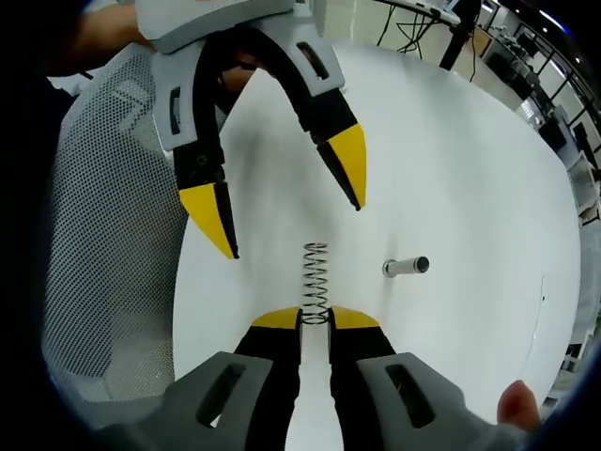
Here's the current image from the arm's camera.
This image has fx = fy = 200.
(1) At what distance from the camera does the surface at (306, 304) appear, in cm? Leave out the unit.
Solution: 16.1
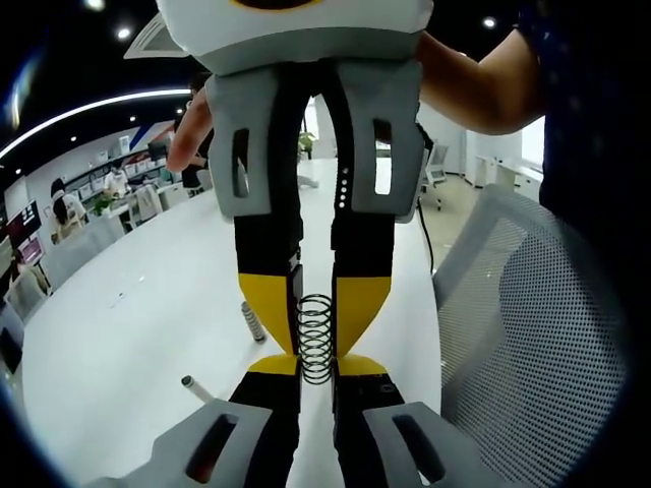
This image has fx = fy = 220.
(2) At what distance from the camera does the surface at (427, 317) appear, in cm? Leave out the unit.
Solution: 23.5
